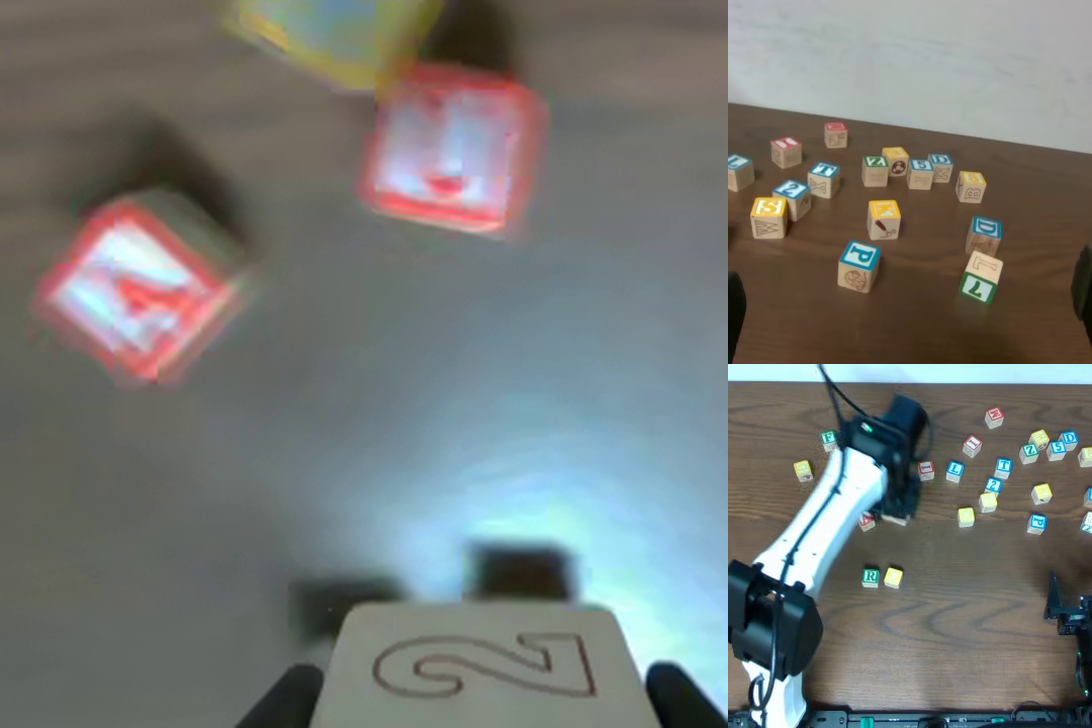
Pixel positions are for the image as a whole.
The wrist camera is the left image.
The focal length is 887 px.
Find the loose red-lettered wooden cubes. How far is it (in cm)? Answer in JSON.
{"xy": [151, 284], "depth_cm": 18.8}
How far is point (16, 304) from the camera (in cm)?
22.1
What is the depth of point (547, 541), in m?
0.241
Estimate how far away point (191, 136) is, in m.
0.208
